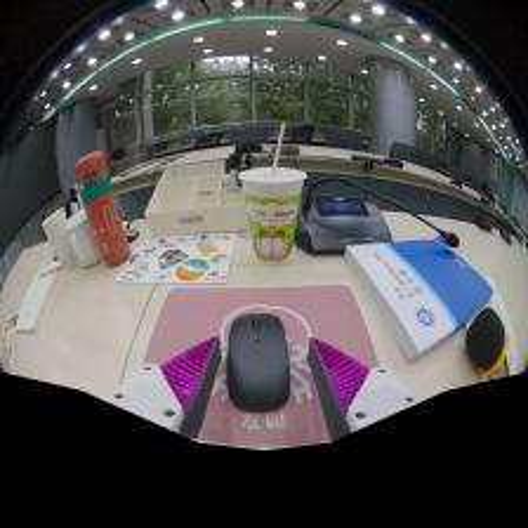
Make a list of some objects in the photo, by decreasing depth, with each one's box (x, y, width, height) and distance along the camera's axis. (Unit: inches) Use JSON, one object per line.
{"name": "black conference microphone", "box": [351, 153, 52, 17], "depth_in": 49.5}
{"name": "beige desk organizer", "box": [146, 172, 102, 64], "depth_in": 15.8}
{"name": "white sticker sheet", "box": [116, 233, 120, 50], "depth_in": 13.5}
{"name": "red thermos bottle", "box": [75, 151, 55, 115], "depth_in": 11.3}
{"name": "paper cup with straw", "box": [240, 123, 66, 141], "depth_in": 9.6}
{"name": "pink mouse pad", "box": [146, 285, 231, 163], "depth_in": 9.4}
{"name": "blue and white book", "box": [344, 236, 149, 125], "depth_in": 8.9}

